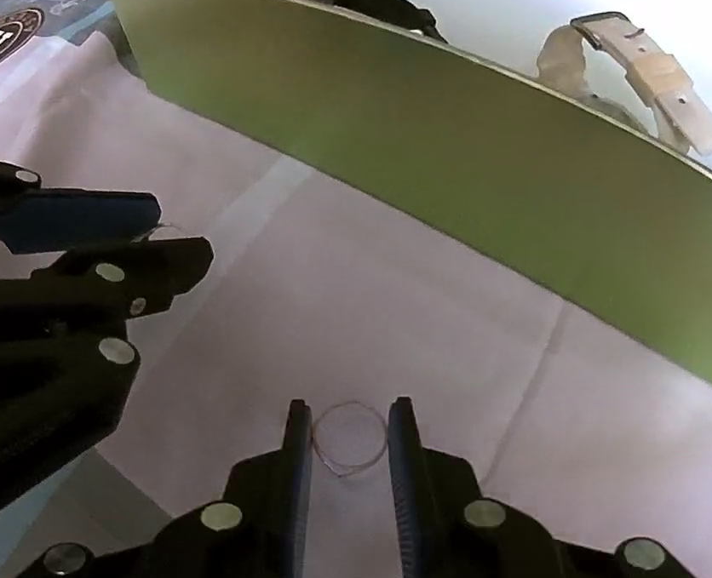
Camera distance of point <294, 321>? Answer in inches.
6.1 inches or so.

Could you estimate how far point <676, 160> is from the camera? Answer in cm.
Point <676, 160> sits about 9.2 centimeters away.

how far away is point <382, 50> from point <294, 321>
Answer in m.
0.081 meters or so.

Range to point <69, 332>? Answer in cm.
8.9 centimeters.

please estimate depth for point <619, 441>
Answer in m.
Roughly 0.132 meters.

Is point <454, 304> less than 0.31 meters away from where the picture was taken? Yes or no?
Yes.

